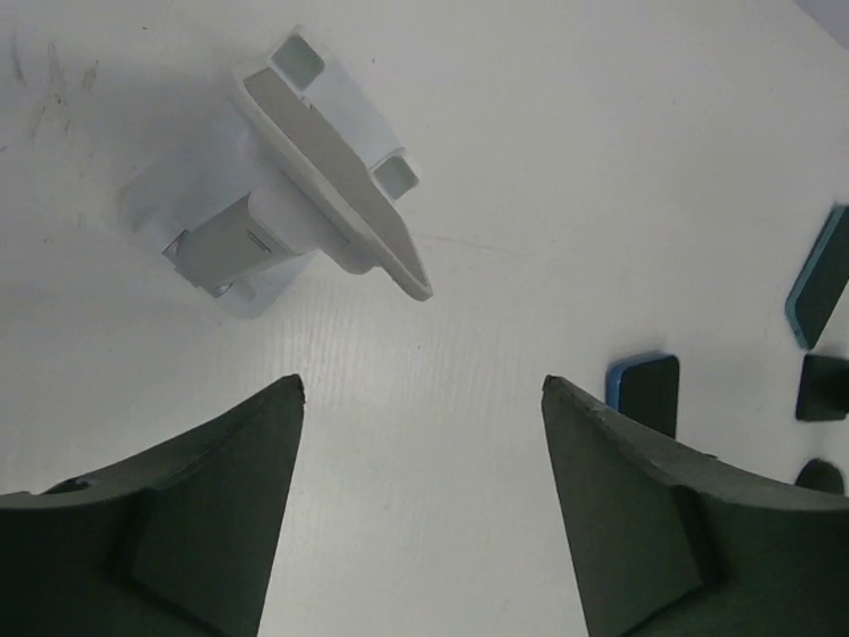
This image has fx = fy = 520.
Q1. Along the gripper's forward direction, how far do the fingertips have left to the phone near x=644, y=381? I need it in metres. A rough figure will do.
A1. 0.12m.

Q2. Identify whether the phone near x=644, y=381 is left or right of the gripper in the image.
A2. Going by the photo, right.

